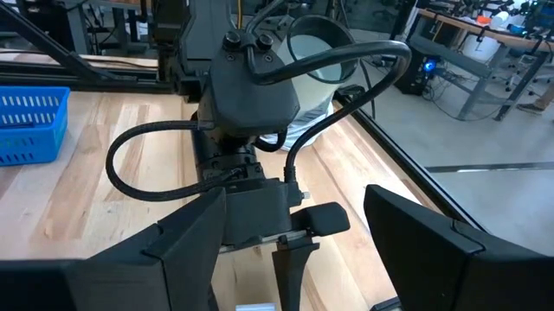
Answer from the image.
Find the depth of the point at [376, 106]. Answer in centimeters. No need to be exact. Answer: 286 cm
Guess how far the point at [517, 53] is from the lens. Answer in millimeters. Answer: 2793 mm
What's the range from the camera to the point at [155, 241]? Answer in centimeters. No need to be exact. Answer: 7 cm
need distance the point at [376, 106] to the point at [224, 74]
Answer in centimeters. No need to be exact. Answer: 291 cm
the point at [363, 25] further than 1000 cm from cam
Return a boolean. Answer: False
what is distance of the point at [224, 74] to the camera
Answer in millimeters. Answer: 181 mm
